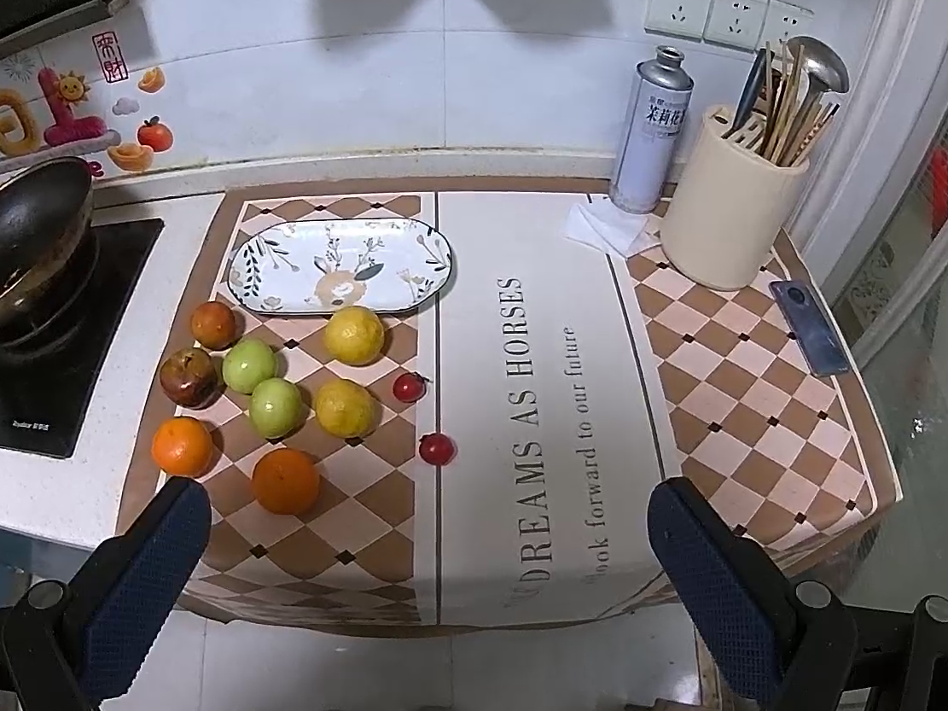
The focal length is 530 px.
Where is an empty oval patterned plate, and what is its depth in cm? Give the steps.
Pixel: (340, 265)
Endpoints: (229, 268), (450, 264)
Apparent size = sqrt((450 - 229)^2 + (268 - 264)^2) = 221 px
True size: about 27.8 cm
Distance from the camera = focal length * true size / apparent size = 530 * 27.8 / 221 = 66.7 cm
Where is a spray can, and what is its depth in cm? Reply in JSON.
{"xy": [655, 131], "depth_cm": 60.3}
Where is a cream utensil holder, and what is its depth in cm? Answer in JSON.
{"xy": [732, 212], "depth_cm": 53.6}
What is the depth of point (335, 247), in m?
0.671
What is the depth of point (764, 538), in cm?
42.7
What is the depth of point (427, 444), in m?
0.491
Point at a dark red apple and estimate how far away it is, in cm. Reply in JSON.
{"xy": [190, 378], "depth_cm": 50.4}
